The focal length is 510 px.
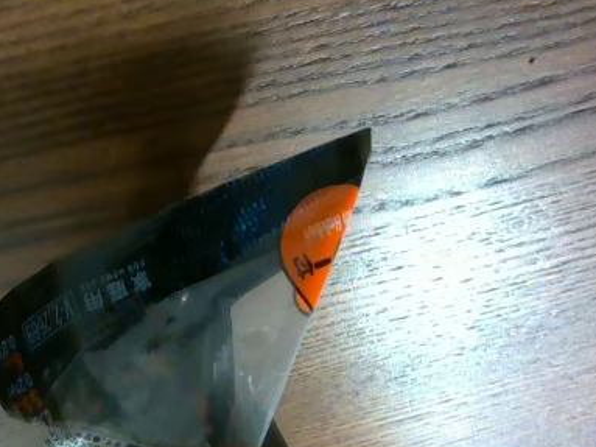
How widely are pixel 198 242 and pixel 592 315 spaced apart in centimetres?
12.5

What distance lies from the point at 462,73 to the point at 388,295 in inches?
2.11

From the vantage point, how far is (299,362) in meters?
0.133

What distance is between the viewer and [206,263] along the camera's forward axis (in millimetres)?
78

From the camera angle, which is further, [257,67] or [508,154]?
[508,154]

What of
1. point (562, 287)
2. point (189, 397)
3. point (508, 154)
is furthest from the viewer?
point (562, 287)

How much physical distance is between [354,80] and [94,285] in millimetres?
64

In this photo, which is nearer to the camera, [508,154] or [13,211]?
[13,211]

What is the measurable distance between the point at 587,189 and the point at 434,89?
0.051m

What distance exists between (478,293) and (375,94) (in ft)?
0.206

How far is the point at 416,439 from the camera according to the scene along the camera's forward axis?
0.159 meters

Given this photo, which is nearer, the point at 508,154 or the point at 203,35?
the point at 203,35

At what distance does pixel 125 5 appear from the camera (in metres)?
0.086

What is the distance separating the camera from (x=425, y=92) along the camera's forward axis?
0.110 meters

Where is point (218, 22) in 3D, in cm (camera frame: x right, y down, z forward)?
(-1.5, -3.7, 9.2)

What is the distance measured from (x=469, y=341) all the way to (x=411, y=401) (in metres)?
0.024

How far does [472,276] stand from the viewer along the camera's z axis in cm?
13.6

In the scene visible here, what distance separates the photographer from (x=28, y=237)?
0.320 feet

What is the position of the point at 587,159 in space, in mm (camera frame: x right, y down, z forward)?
(66, -15, 130)

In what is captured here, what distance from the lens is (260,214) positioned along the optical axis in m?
0.078

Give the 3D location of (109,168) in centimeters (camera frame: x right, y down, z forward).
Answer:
(-3.8, -1.1, 9.7)

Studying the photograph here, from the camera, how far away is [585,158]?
0.425ft

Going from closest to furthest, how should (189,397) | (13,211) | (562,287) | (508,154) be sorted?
(189,397) → (13,211) → (508,154) → (562,287)
